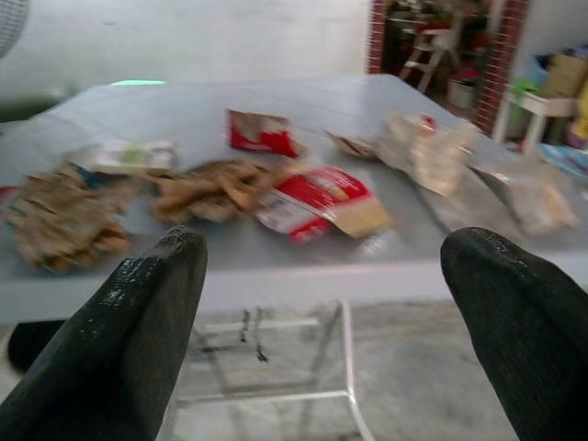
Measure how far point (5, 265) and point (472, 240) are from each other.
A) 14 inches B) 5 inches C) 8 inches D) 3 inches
A) 14 inches

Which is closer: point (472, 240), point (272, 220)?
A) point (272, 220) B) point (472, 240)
B) point (472, 240)

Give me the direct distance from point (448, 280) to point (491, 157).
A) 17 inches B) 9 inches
A) 17 inches

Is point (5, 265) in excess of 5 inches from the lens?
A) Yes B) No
A) Yes

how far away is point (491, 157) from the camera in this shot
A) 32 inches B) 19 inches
B) 19 inches

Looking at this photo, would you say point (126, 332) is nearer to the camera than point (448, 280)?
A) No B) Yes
B) Yes

